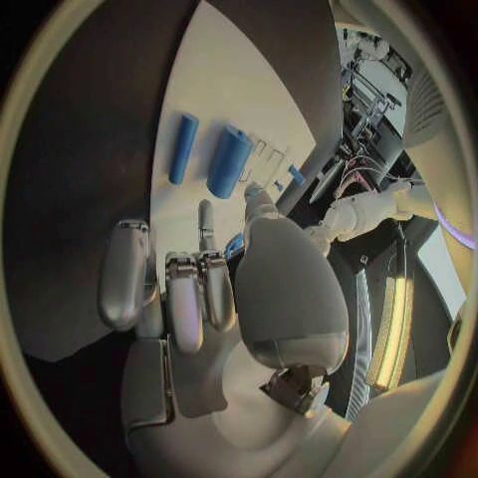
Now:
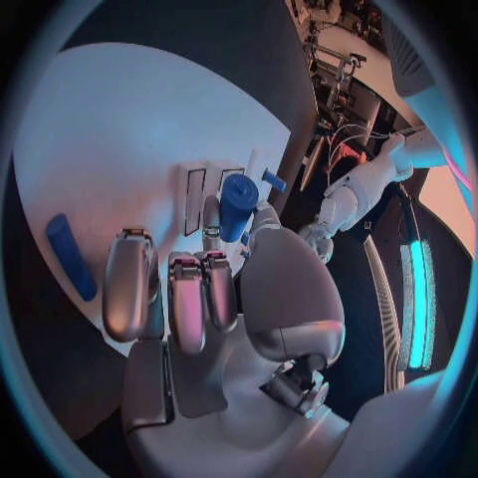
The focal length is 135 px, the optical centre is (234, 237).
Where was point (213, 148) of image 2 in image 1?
[269, 132]
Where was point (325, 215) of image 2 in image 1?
[327, 222]
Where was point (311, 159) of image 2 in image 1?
[326, 177]
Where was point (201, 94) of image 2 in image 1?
[275, 97]
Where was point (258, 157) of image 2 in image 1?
[289, 153]
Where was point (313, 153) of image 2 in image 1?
[329, 172]
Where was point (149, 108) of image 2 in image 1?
[251, 91]
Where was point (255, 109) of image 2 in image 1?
[298, 118]
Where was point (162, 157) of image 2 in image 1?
[245, 123]
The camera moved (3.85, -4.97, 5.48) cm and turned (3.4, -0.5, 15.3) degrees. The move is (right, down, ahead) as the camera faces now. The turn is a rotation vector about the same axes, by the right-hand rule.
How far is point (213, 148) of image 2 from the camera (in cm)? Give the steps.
Same point in image 1: (269, 132)
Lens distortion: too large to triangulate
Depth: about 11.8 cm
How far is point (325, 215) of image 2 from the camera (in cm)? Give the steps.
Same point in image 1: (327, 222)
Lens distortion: too large to triangulate
Depth: about 29.9 cm
